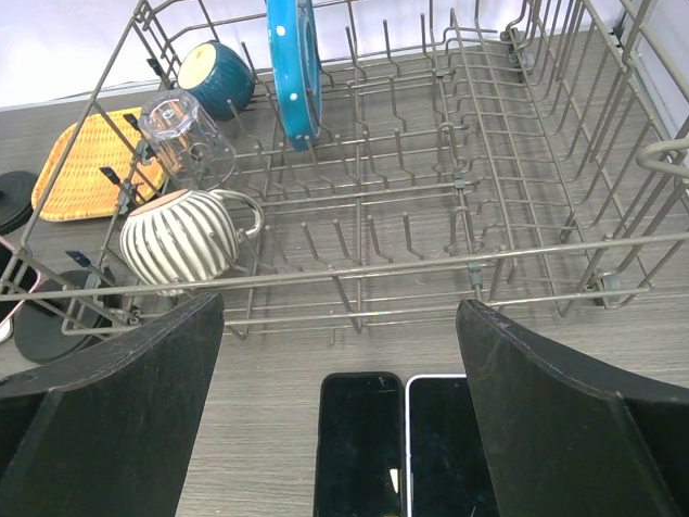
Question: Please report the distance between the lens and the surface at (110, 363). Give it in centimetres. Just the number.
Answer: 8.6

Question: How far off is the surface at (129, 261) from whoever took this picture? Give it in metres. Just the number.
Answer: 0.365

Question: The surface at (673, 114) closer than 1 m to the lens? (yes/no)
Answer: yes

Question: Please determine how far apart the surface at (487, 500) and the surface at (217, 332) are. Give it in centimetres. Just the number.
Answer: 28.4

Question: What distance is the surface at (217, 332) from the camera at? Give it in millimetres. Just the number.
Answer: 147

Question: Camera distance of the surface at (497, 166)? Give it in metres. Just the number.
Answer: 0.486

